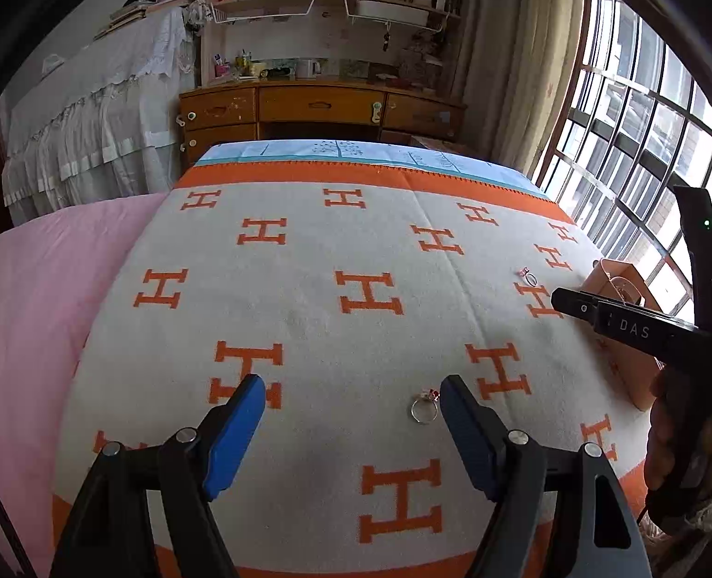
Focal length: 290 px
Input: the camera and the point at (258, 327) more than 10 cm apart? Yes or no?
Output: Yes.
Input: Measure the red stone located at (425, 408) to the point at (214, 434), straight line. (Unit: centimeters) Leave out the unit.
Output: 12.5
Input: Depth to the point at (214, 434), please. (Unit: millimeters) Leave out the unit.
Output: 71
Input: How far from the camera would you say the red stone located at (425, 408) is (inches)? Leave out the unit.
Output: 6.2
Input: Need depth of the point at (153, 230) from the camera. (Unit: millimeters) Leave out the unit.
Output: 250
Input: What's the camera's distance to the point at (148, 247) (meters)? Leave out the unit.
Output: 0.231
